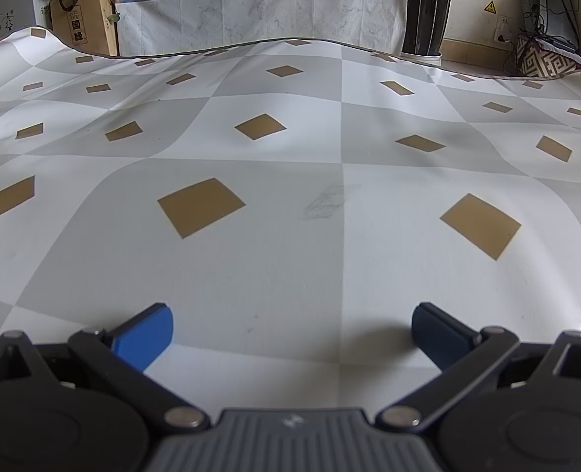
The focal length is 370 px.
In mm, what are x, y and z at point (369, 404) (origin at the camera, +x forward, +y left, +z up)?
(127, -30, -64)

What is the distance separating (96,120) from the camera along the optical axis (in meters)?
0.445

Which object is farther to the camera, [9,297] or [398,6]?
[398,6]

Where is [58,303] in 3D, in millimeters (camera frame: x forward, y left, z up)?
(160, 119, -36)

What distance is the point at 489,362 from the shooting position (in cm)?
7.4

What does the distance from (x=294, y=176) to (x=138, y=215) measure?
0.104m

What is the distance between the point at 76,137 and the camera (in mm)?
387

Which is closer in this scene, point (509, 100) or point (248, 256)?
point (248, 256)

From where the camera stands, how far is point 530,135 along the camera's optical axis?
0.369m

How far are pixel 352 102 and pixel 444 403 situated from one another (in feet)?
1.432

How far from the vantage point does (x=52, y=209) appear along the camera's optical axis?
0.714 ft

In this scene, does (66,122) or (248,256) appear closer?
(248,256)

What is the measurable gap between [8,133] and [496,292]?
593mm

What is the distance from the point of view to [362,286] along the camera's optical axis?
170 millimetres

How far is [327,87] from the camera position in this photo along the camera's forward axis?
0.469 metres

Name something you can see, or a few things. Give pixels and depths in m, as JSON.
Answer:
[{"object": "tall black planter", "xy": [425, 11], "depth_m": 1.244}, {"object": "grey-and-white checked tablecloth", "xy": [284, 237], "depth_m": 0.195}, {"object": "side table", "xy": [260, 6], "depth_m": 1.266}]

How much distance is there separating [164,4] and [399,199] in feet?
4.998

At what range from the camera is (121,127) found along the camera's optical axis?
41.0cm
